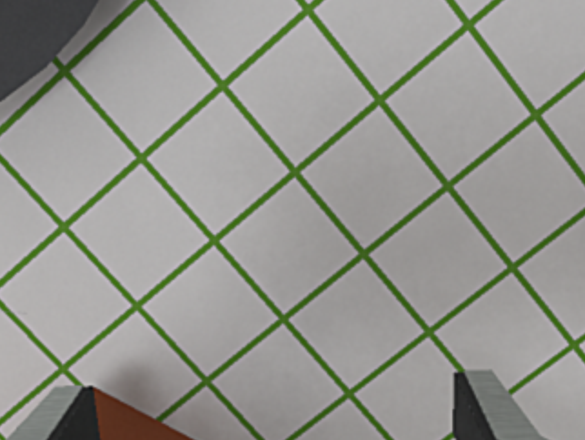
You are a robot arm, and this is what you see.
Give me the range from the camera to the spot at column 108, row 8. Roughly 17.9 centimeters from the viewpoint.
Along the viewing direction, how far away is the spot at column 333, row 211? The depth is 18.4 centimeters.
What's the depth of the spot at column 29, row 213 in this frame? Close to 18.8 centimeters.
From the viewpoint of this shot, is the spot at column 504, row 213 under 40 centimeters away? yes
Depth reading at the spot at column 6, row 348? The spot at column 6, row 348 sits about 19.4 centimeters away.
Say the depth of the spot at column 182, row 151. About 18.3 centimeters from the camera.
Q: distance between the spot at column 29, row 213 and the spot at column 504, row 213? They're about 11.7 centimeters apart.
